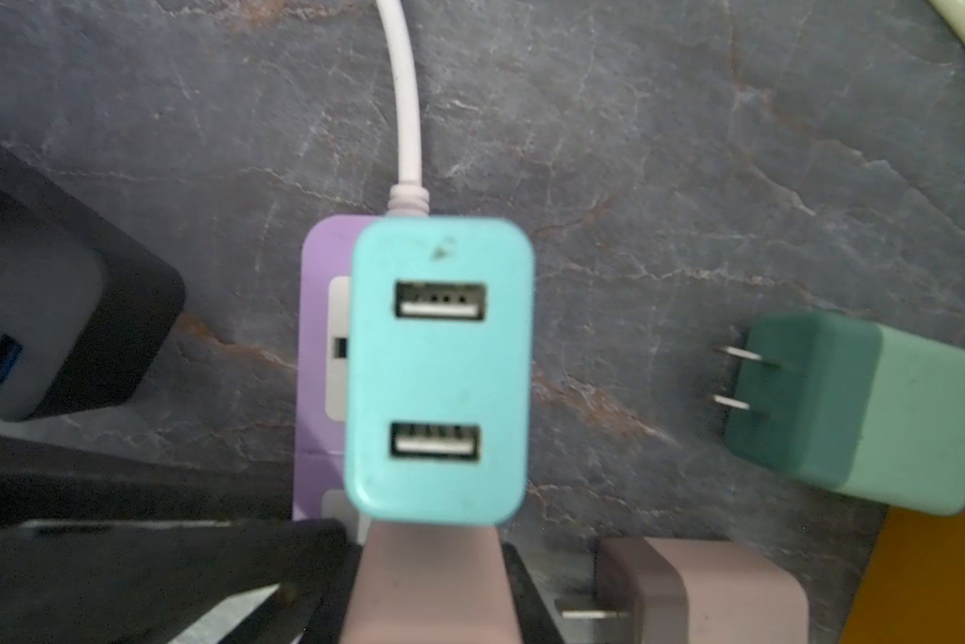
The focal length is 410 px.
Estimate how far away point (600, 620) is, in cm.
12.2
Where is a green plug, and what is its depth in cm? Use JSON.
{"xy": [862, 404], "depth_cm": 10.0}
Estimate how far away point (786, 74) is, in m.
0.13
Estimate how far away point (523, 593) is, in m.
0.08
